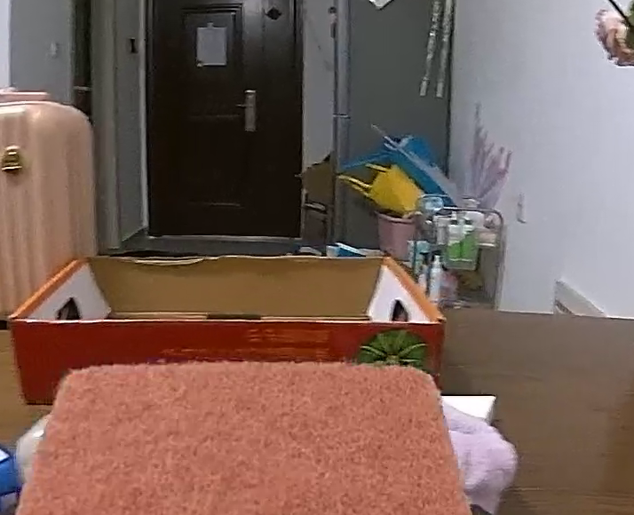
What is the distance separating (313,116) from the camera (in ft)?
15.737

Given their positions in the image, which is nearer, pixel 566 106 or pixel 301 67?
pixel 566 106

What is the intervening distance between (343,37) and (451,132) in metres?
0.669

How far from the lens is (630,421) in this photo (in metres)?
0.482

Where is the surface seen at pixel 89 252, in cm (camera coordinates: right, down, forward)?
(-25.6, -0.9, 71.8)

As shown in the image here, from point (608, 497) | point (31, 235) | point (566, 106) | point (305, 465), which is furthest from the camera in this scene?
point (566, 106)

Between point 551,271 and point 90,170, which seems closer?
point 90,170

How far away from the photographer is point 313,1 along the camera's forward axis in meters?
4.589

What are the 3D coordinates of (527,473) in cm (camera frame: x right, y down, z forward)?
(14.0, 13.6, 40.0)

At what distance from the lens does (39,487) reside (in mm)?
110

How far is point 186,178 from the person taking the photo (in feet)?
15.991

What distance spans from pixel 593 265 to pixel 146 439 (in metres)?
1.459

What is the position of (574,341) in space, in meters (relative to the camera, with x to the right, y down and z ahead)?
(0.277, 0.082, 0.669)

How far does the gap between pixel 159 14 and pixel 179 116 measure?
804 mm

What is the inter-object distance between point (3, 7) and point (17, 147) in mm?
2415

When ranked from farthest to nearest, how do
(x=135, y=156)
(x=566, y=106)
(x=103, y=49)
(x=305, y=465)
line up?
(x=135, y=156)
(x=103, y=49)
(x=566, y=106)
(x=305, y=465)

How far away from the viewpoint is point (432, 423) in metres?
0.137

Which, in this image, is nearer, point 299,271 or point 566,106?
point 299,271

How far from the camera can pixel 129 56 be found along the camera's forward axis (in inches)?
172.35

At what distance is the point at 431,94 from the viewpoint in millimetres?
3080

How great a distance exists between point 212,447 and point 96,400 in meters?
0.029

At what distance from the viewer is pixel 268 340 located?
467 mm

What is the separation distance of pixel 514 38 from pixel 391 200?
3.044 ft
